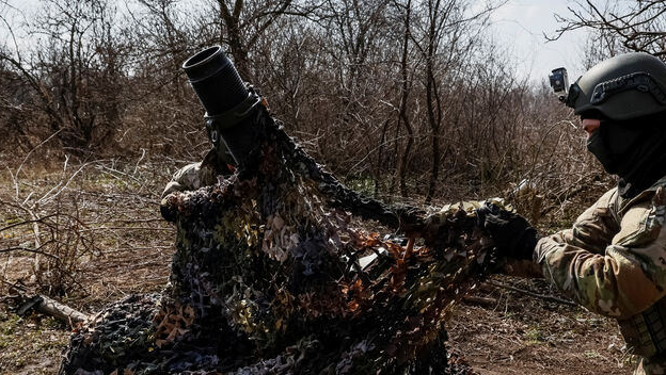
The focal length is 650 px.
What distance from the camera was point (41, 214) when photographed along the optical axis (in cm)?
799

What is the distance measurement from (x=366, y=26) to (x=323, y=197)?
354 inches

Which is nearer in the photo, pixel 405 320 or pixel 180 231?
pixel 405 320

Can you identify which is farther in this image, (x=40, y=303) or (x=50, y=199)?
(x=50, y=199)

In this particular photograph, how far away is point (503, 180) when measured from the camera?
9991mm

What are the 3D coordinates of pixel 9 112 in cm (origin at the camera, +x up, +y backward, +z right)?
(190, -1682, -817)

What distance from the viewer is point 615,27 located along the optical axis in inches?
186

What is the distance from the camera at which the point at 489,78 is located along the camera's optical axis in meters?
12.3

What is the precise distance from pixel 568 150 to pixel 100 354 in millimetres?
7671

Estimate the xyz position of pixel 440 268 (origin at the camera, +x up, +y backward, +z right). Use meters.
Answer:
(-0.29, -2.27, 0.38)

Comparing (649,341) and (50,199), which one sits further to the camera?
(50,199)

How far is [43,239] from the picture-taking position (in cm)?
772

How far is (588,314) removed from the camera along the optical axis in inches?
237

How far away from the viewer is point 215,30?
1041cm

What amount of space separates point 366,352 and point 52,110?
17.2m

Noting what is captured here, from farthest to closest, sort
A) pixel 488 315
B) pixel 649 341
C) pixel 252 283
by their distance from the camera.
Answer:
1. pixel 488 315
2. pixel 252 283
3. pixel 649 341

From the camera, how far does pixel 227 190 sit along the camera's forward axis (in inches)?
106

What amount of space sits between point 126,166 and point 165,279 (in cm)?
264

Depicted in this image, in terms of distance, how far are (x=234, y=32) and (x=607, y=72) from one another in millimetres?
8492

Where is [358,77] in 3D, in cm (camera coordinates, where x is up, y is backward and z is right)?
(182, -1073, 42)

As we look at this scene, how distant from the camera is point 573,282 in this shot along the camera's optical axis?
6.69 feet

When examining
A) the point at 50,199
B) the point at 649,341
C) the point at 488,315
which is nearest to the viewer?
the point at 649,341

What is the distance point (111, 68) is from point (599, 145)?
53.8 feet
